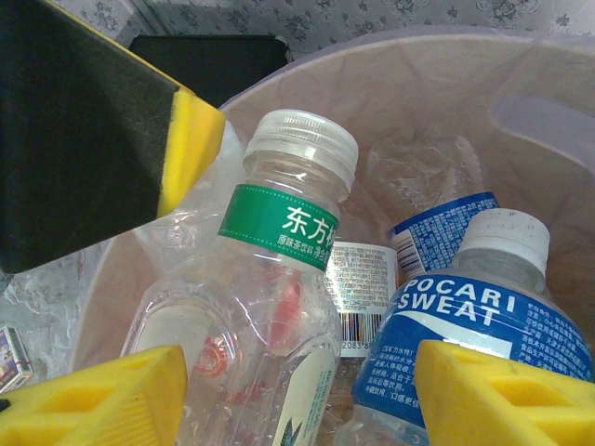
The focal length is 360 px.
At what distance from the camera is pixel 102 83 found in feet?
0.240

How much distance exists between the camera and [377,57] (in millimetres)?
167

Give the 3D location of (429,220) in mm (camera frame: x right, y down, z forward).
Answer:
(61, -1, 169)

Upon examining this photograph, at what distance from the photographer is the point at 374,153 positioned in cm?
19.9

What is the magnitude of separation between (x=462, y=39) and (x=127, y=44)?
703 millimetres

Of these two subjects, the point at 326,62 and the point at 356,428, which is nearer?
the point at 356,428

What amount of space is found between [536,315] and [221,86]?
0.509 m

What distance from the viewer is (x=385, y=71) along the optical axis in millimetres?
172

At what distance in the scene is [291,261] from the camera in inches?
4.61

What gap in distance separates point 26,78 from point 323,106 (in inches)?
5.71

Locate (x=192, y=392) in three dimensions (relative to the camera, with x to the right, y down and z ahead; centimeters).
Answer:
(-3.2, 5.1, 10.8)

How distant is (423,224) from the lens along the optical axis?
0.559 feet

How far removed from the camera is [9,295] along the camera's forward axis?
1.874 feet

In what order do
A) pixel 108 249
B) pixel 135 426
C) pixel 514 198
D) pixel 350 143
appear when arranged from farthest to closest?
pixel 514 198 > pixel 108 249 > pixel 350 143 > pixel 135 426

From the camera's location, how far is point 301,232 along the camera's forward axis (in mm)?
118

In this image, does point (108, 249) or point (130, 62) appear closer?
point (130, 62)

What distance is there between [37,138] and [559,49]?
0.563 ft

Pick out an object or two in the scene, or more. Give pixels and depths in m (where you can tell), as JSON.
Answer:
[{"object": "green neck band", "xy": [279, 223]}, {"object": "blue-labelled white-capped bottle", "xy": [465, 325], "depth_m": 0.102}]
